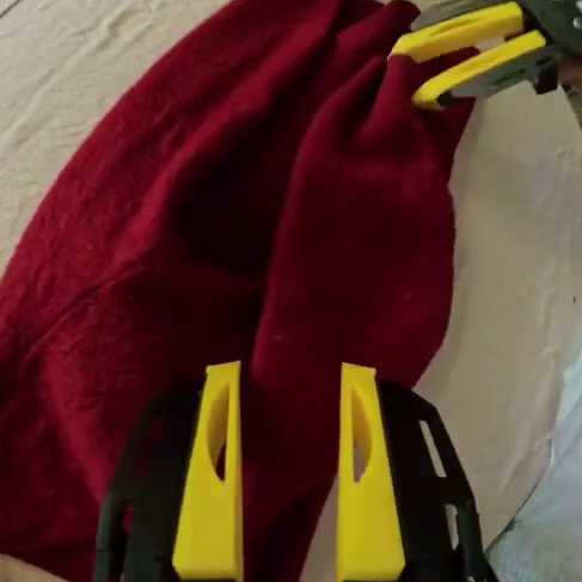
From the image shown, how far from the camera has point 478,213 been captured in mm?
317

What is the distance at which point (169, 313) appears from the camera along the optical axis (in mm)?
193

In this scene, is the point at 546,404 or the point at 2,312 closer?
the point at 2,312

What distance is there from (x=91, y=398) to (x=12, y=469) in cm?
9.9

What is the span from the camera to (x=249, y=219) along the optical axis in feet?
0.740

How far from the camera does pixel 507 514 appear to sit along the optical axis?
262 mm

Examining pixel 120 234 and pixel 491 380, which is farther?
pixel 491 380

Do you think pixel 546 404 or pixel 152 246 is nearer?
pixel 152 246

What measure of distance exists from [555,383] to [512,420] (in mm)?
87

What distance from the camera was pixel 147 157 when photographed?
0.218 meters

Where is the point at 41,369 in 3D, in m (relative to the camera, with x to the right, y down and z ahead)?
(-0.164, 0.043, 0.181)

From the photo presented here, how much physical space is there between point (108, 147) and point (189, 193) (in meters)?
0.082

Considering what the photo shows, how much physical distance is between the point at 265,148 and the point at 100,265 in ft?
0.451

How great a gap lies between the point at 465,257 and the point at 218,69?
0.273m

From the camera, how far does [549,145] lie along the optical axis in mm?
387

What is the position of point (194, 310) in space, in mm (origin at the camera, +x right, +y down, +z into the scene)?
(-59, 10, 201)

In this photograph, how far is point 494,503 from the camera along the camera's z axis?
0.261m

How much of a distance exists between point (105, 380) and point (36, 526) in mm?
146

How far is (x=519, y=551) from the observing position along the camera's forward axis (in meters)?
0.255

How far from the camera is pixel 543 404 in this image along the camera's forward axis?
29.6 cm

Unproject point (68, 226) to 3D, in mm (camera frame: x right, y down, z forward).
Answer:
(-145, -49, 197)
